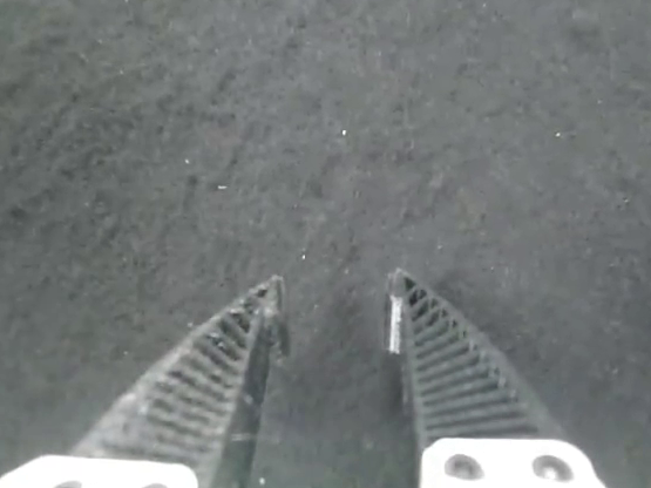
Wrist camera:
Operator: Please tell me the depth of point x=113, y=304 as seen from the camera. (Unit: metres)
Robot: It's about 0.142 metres away.
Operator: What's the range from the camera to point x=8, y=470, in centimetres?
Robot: Maybe 13.5 centimetres.
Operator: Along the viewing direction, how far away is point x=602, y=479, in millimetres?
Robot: About 144 millimetres.
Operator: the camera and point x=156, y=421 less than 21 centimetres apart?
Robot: Yes
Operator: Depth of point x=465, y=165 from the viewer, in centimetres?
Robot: Its depth is about 15.4 centimetres.
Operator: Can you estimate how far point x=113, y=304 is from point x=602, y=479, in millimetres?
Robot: Roughly 138 millimetres in a straight line.
